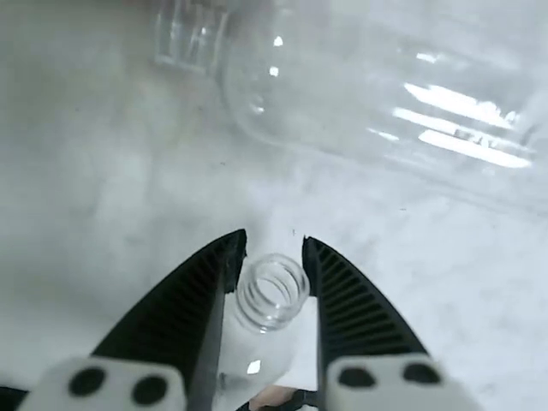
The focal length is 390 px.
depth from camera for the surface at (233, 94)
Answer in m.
0.130 m
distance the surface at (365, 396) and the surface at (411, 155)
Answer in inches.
3.5 in
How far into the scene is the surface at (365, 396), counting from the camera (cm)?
7.4 cm
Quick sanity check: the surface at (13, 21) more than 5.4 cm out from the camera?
yep
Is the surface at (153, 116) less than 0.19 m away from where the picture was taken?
yep
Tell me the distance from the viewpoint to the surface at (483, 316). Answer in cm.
17.4 cm
